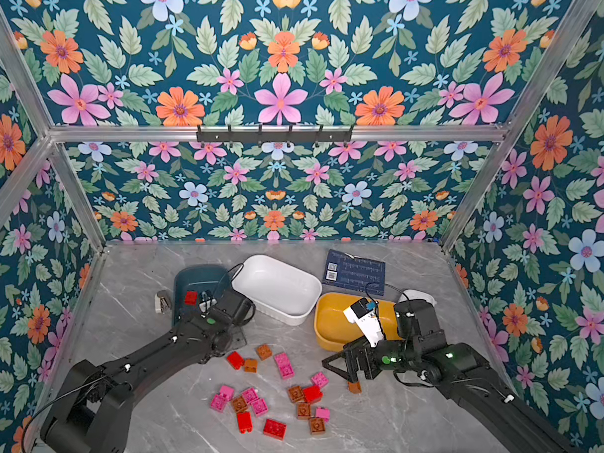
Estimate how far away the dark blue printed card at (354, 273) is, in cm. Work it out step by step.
Real size ≈ 18.1 cm
Edges: (325, 266), (384, 280)
Size in pixels = √((384 - 325)² + (280 - 266)²) = 61 px
Focal length ≈ 360 px
Depth = focal length · real size / size in pixels = 360 · 18.1 / 61 = 106.8 cm
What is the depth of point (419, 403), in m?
0.886
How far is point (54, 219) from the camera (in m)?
1.021
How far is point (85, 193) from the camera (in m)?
1.110
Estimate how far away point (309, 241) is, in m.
1.254
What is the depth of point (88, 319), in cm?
104.7
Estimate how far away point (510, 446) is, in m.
0.488
